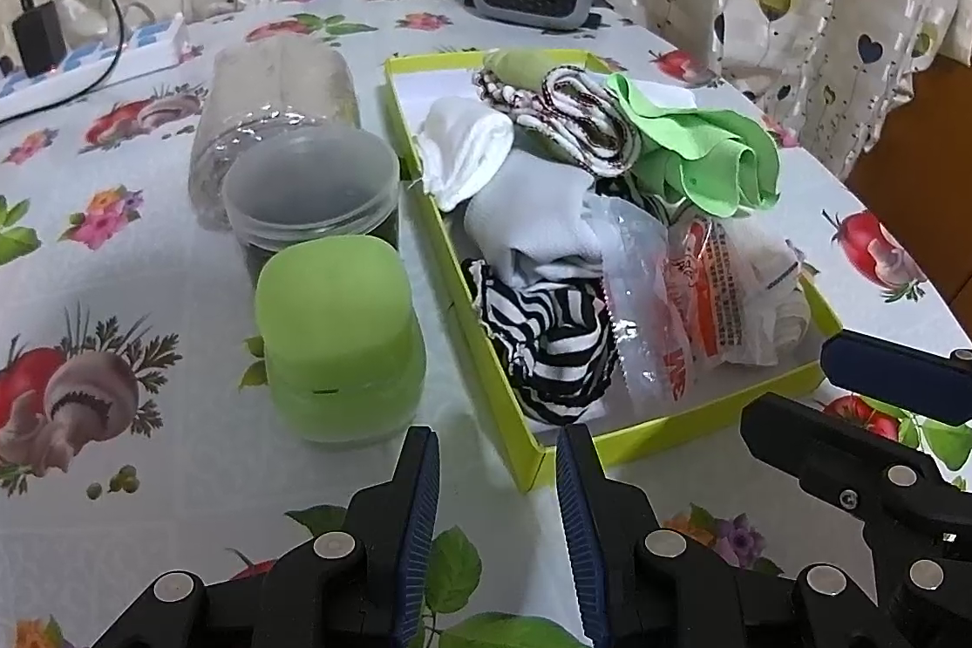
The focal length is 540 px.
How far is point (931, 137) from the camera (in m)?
0.683
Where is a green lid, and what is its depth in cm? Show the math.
Position in the image: (331, 298)
Opposite edges: (258, 328), (411, 298)
Span in pixels = √((411 − 258)² + (328 − 298)²) = 156 px
Actual span ≈ 4.6 cm
Depth = focal length × actual span ÷ span in pixels = 540 × 4.6 ÷ 156 = 15.9 cm
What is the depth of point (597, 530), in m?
0.083
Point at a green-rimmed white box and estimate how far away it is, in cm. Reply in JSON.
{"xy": [530, 448], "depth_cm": 16.0}
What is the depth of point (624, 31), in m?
0.505
